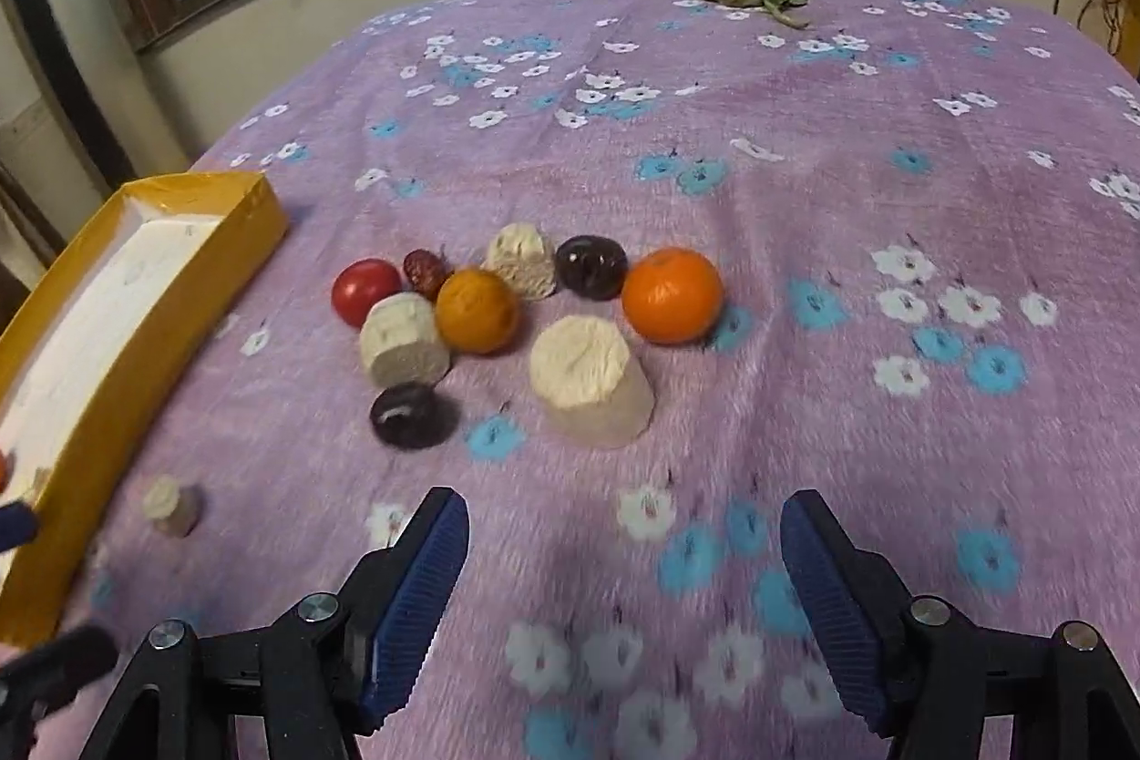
**Question:** Would you mind estimating how wide the round beige slice at [594, 389] is?
[A] 1.5cm [B] 3.0cm
**Answer:** B

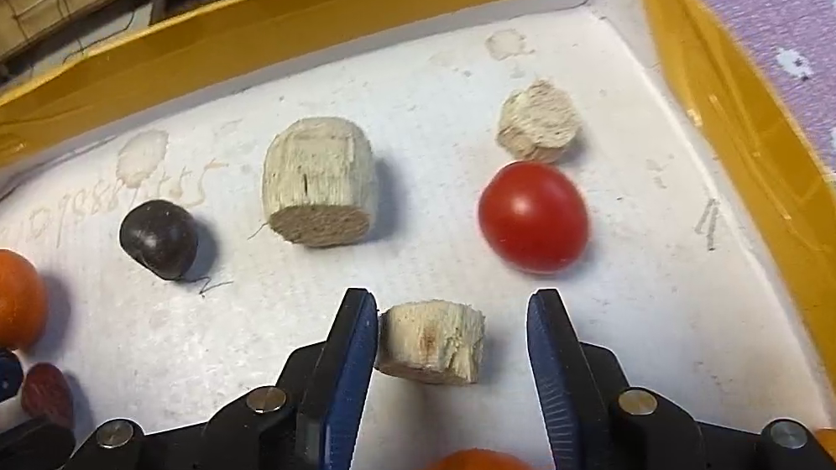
**Question:** Would you mind estimating how wide the pale beige fruit chunk at [318, 183] is?
[A] 2.0cm [B] 8.3cm [C] 5.1cm [D] 3.2cm
**Answer:** D

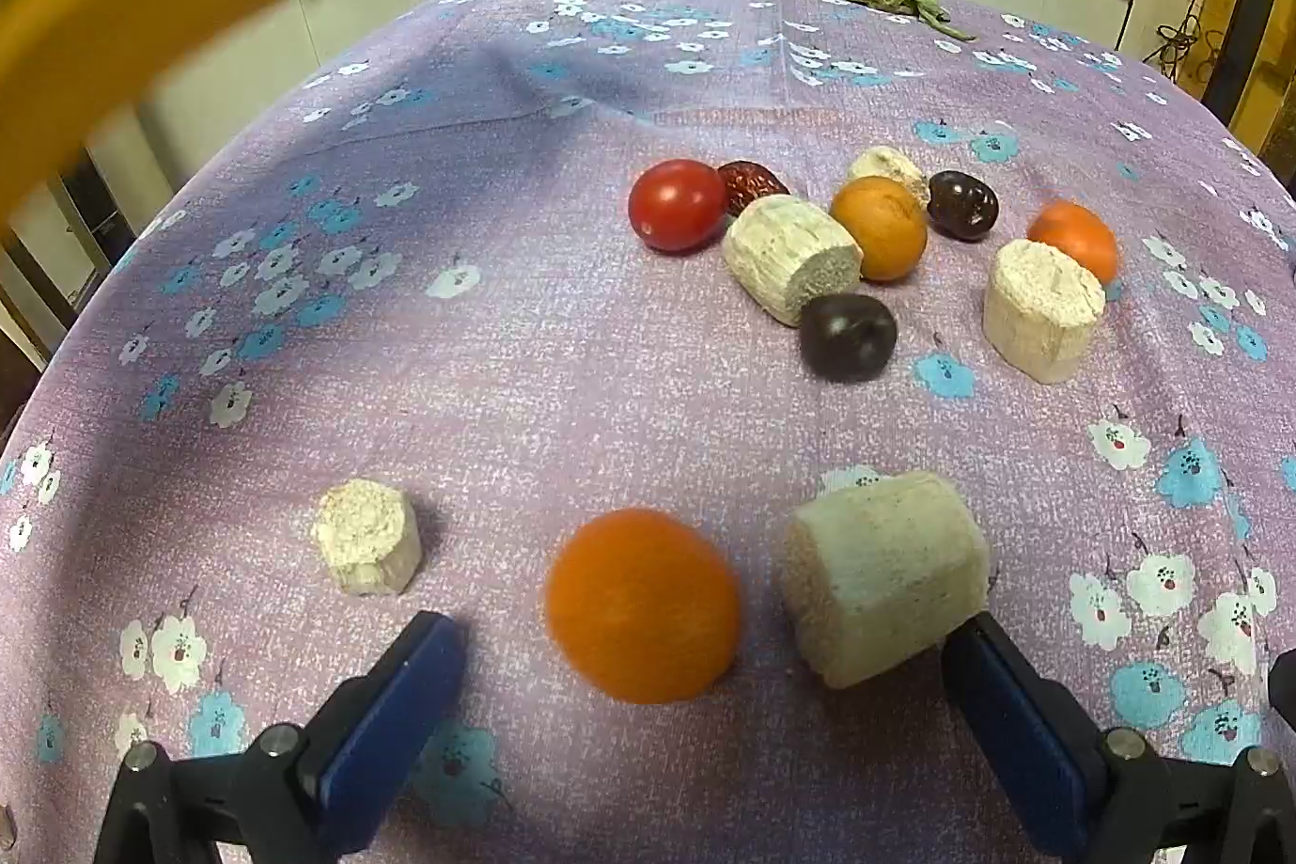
**Question:** Would you mind estimating how wide the orange at [640, 597] is?
[A] 3.6cm [B] 6.5cm
**Answer:** A

